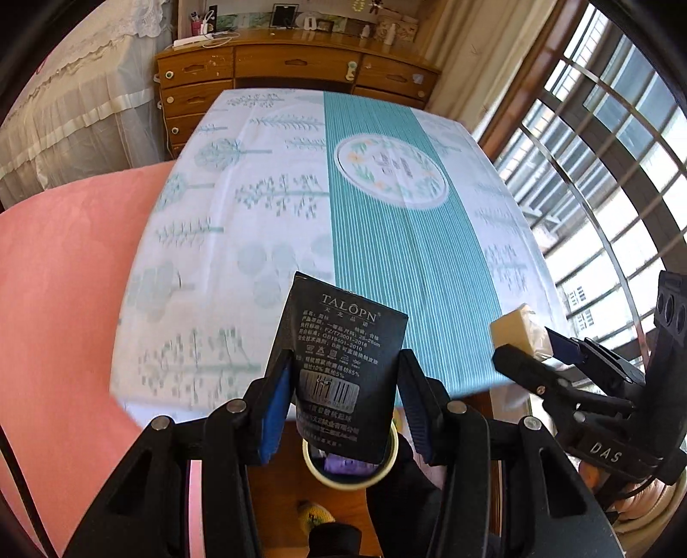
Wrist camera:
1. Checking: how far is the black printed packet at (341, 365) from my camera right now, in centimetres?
10 cm
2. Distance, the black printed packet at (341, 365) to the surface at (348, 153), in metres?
0.38 m
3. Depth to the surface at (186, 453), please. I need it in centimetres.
6 cm
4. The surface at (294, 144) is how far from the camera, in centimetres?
38 cm
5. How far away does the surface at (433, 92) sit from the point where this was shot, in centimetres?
83 cm
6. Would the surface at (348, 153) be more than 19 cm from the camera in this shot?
Yep
